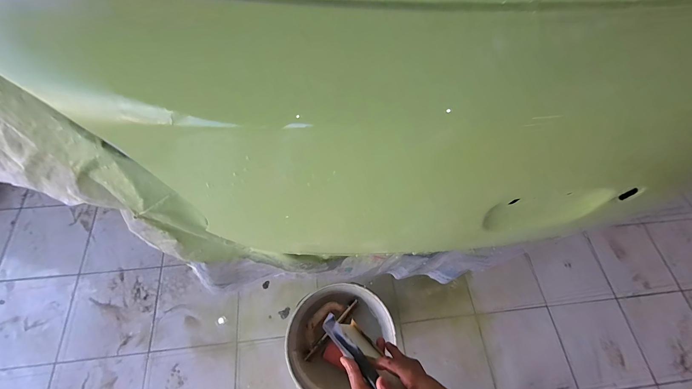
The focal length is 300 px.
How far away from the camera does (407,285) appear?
121.5 centimetres

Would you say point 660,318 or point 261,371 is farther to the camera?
point 660,318

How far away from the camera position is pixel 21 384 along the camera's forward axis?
3.280 ft

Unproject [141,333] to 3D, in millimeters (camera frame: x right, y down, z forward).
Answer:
(-753, 511, 1100)

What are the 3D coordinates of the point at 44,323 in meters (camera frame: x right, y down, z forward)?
(-1.120, 0.479, 1.112)

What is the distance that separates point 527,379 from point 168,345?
51.71 inches

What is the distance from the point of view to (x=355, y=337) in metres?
0.571

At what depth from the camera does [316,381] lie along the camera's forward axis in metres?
0.874

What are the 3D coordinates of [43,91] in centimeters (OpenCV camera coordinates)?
(-27.7, -9.4, 27.4)

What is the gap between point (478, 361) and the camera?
113.1 centimetres

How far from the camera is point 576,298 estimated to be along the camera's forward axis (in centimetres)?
125.1

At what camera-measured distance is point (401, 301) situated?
1.193 metres

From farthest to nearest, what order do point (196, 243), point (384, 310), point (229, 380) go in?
point (229, 380), point (384, 310), point (196, 243)

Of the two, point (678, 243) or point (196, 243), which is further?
point (678, 243)

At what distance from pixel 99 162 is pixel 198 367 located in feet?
3.279

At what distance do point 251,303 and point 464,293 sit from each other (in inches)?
33.49

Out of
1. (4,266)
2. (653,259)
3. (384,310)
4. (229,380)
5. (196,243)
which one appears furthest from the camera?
(653,259)

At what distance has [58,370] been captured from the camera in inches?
40.69

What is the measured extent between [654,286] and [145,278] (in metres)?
2.155

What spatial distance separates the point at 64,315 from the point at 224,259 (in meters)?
1.036

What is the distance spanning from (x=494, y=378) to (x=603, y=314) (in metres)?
0.567

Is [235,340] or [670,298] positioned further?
[670,298]

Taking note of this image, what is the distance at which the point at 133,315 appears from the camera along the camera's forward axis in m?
1.128
